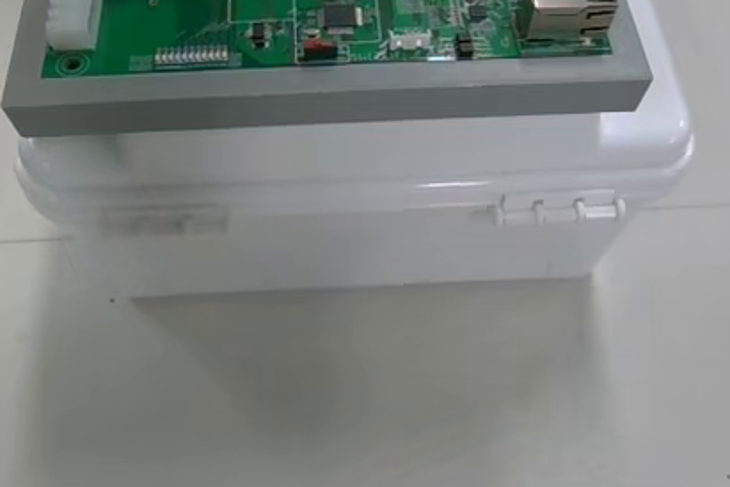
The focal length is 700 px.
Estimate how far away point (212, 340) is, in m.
0.337
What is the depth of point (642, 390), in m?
0.329
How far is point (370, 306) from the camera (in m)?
0.347
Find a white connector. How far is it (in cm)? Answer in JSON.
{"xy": [73, 11], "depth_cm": 20.0}
